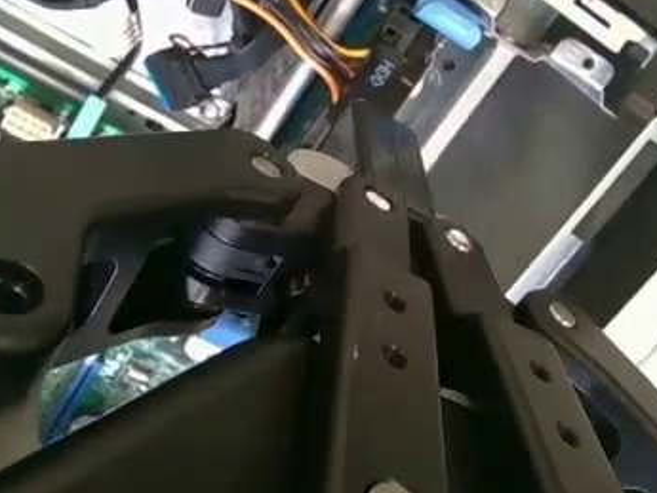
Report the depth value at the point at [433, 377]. roughly 0.084 meters
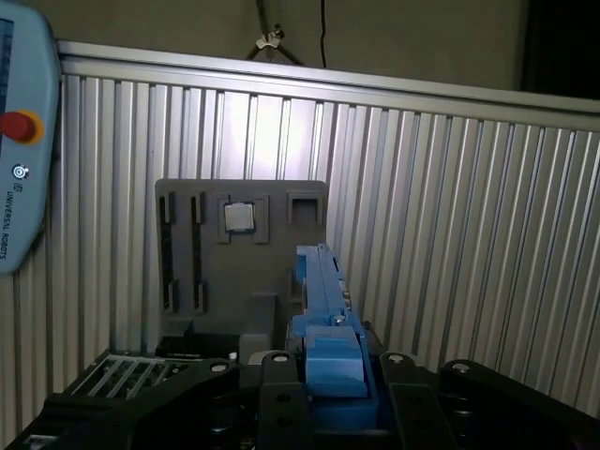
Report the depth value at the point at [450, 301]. roughly 0.488 meters
